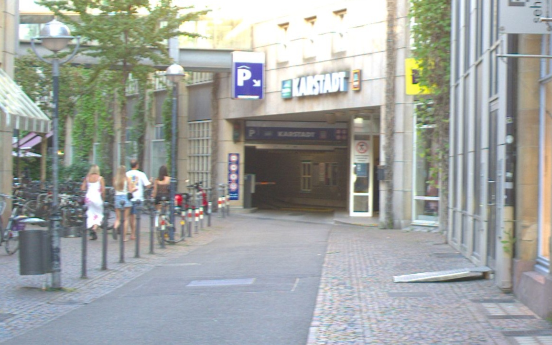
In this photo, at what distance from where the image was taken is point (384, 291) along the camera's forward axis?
20.2 meters

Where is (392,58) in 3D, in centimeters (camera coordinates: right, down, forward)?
(313, -304, 4383)

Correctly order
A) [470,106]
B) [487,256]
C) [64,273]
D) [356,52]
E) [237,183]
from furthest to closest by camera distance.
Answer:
[237,183] > [356,52] > [470,106] > [487,256] > [64,273]

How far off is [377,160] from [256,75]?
218 inches

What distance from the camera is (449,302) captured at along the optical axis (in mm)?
18518

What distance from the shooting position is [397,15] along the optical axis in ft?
143

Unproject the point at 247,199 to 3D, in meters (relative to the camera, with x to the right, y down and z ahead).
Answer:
(-0.93, 0.86, 53.62)

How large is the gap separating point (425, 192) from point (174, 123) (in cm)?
2571

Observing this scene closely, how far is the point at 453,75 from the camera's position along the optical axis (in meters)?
33.3

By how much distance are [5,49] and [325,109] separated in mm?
14535

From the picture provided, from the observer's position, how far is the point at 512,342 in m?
14.1

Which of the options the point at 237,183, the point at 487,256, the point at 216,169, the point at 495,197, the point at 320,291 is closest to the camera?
the point at 320,291

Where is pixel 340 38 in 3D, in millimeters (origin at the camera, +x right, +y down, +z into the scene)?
(1872, -3861, 47569)

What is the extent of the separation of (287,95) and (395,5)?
900cm

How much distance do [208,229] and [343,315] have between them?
23.3 metres

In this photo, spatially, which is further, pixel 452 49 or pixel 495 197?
pixel 452 49

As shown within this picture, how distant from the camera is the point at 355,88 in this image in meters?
46.0

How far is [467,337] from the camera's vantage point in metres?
14.6

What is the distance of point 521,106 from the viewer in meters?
19.9

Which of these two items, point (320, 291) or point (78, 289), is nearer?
point (320, 291)

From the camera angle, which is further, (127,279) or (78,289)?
(127,279)

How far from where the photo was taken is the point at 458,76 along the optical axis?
109 ft

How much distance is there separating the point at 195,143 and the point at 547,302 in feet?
148
